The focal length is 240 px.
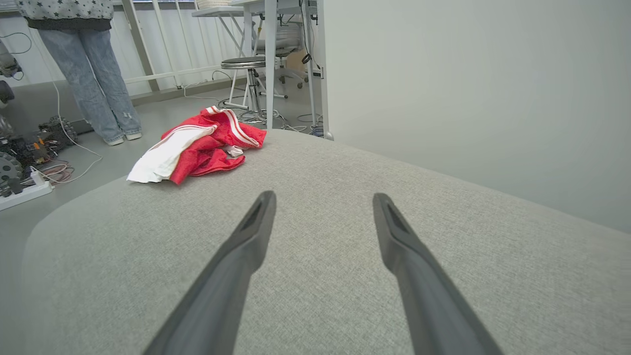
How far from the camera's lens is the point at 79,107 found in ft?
5.069

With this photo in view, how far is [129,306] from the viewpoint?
0.212m

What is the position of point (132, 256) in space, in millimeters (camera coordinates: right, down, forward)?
(-201, 88, 260)

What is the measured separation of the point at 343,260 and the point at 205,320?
18.3cm

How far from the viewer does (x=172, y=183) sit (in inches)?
15.04

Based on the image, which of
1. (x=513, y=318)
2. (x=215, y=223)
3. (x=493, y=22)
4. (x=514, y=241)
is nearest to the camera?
(x=513, y=318)

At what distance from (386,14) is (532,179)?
1.535 ft

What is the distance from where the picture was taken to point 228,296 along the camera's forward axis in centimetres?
6.4

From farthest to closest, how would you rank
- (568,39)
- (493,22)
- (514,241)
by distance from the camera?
1. (493,22)
2. (568,39)
3. (514,241)

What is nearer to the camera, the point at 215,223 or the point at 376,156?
the point at 215,223

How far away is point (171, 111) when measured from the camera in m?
2.423

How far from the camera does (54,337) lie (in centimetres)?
20.0

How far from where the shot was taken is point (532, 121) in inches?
16.77

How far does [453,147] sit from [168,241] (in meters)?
0.580

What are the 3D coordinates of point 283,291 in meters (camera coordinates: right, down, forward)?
(-0.027, 0.097, 0.204)

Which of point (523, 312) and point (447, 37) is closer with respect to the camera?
point (523, 312)

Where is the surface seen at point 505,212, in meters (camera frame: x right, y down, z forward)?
(0.221, 0.041, 0.275)

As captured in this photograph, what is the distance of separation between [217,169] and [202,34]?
10.479ft

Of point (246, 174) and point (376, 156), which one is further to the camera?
point (376, 156)

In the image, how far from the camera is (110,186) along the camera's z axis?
409mm

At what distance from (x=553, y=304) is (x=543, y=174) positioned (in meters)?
0.381

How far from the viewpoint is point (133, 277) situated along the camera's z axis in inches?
9.33

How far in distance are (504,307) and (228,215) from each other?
0.282m
